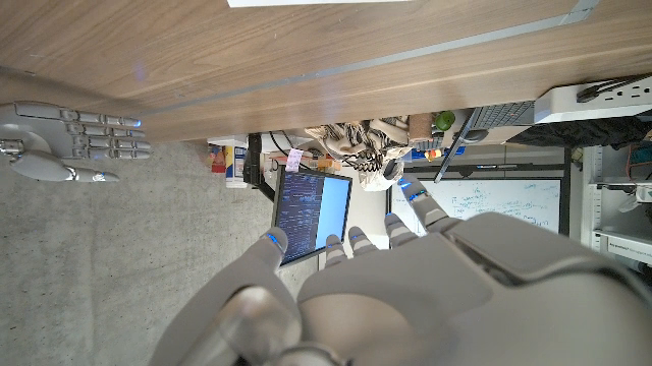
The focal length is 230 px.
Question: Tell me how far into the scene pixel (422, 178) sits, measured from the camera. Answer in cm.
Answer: approx. 192.9 cm

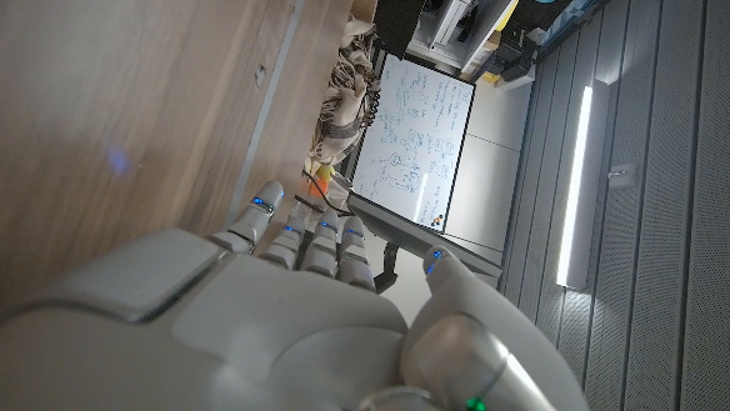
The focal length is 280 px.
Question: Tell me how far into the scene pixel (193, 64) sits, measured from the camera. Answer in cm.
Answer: approx. 14.3 cm

